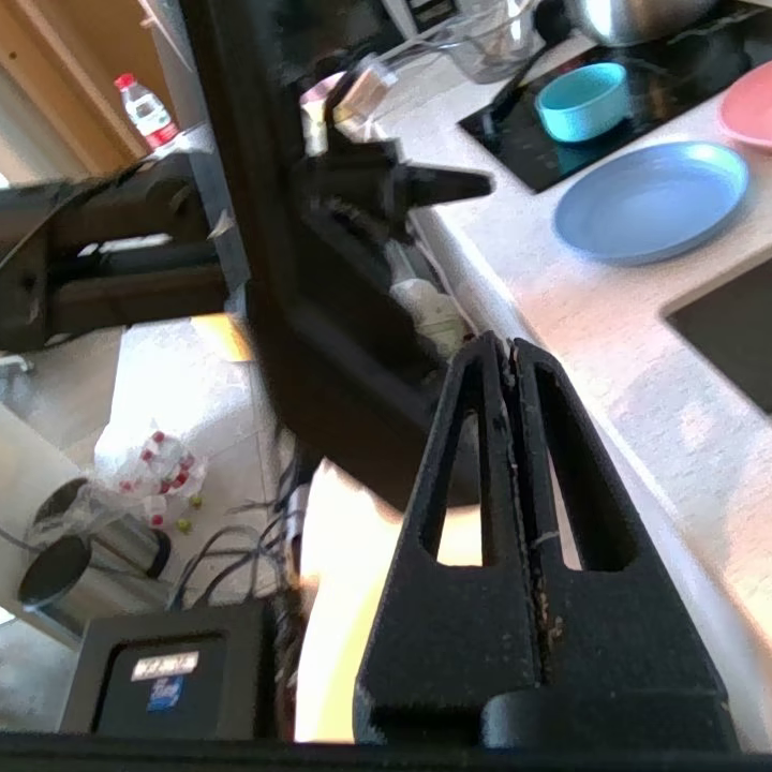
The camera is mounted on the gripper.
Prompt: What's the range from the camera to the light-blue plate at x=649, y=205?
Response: 755 millimetres

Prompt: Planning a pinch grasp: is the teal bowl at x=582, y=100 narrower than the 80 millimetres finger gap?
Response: no

